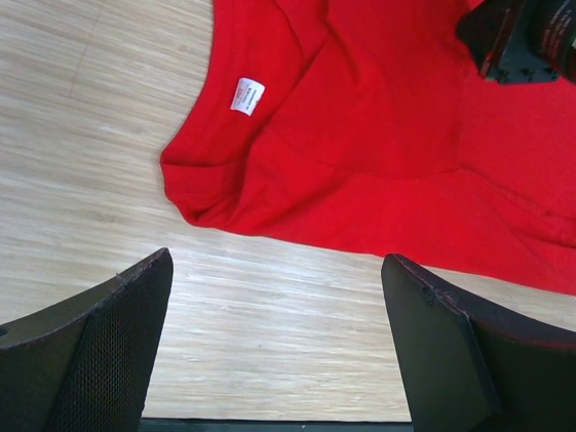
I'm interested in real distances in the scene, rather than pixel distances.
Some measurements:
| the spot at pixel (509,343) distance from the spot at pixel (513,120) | 424 mm |
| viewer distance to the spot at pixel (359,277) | 378 mm |
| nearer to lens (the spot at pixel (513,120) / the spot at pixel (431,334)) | the spot at pixel (431,334) |
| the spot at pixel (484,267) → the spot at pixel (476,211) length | 62 mm |
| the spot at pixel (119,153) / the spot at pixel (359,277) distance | 232 mm |
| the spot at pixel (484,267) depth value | 426 mm |
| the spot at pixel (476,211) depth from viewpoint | 410 mm |
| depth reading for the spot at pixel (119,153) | 293 mm |
